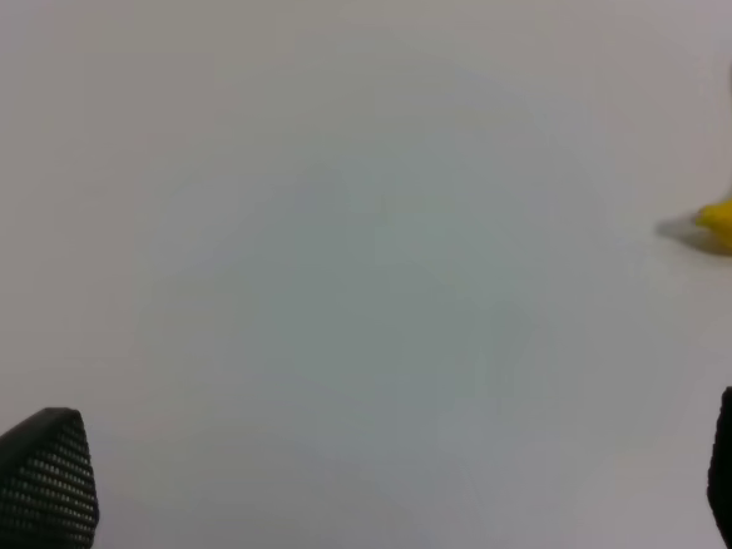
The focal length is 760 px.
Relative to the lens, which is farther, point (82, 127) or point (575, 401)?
point (82, 127)

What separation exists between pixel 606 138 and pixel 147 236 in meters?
0.28

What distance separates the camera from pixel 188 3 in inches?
20.93

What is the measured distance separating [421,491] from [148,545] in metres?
0.12

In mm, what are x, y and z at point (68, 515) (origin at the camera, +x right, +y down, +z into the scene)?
(-43, 35, 112)

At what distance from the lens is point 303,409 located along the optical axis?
37.8 centimetres

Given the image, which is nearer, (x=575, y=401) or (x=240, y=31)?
(x=575, y=401)

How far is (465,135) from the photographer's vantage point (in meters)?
0.48

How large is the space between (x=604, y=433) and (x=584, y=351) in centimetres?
4.5

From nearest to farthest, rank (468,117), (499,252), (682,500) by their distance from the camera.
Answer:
(682,500) < (499,252) < (468,117)

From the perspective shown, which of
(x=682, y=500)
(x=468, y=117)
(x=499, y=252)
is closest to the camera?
(x=682, y=500)

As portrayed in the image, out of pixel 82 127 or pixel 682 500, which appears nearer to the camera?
pixel 682 500

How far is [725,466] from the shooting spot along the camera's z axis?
0.12 metres

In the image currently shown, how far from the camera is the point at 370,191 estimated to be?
0.45 m

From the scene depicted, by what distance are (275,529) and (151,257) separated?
164mm

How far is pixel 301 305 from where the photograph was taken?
0.41 m

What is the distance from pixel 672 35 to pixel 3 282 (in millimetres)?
458

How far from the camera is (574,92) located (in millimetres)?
503

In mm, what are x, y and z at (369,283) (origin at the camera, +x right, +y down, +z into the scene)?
(2, 5, 418)

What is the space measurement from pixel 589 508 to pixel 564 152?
0.722 ft

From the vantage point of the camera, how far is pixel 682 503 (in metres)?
0.36

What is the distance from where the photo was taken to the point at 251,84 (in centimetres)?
49.3

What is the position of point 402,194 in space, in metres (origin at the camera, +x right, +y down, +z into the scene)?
(0.022, -0.047, 0.452)
